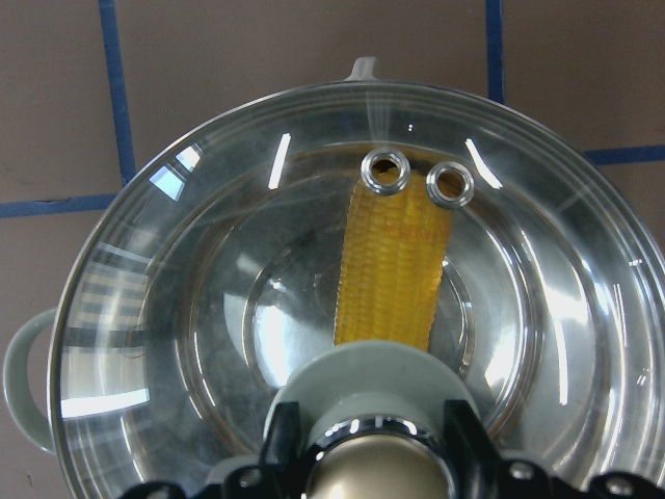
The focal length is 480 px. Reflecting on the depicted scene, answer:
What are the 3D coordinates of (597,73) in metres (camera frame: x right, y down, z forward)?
(0.163, -0.109, 0.301)

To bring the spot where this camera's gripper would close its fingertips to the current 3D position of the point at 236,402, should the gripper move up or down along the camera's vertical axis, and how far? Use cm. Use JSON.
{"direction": "down", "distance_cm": 2.8}

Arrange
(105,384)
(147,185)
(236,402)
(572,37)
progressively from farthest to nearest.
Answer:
(572,37), (236,402), (105,384), (147,185)

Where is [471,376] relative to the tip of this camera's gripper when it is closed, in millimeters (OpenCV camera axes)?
(67, 17, 124)

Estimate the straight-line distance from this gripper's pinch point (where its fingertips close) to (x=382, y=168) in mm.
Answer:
104

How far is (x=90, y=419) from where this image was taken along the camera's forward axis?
19.2cm

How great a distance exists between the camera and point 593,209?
17.8 centimetres

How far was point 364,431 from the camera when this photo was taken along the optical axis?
5.10 inches

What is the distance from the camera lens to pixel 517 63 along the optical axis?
0.987 ft

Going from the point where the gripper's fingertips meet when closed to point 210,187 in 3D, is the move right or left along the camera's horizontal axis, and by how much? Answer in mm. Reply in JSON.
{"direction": "left", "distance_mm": 61}

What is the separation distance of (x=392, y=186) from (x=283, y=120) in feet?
0.174

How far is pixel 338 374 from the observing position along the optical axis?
0.150 metres

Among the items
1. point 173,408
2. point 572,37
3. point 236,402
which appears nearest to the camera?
point 173,408

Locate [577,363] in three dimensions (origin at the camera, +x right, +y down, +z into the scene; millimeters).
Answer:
(107, 53, 215)

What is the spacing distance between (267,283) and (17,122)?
0.652 ft

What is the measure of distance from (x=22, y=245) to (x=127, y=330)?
0.581 ft

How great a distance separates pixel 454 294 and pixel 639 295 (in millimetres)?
111

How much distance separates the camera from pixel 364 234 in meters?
0.228

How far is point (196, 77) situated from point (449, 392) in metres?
0.251

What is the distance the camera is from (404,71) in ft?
0.992

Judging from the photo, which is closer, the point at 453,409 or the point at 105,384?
the point at 453,409

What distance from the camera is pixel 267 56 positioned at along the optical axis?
30.2 cm

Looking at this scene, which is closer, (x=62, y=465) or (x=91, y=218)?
(x=62, y=465)

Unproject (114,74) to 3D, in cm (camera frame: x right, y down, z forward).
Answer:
(-14.3, -10.9, 30.5)

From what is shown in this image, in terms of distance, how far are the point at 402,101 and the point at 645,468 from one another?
0.173 meters

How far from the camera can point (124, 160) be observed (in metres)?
0.312
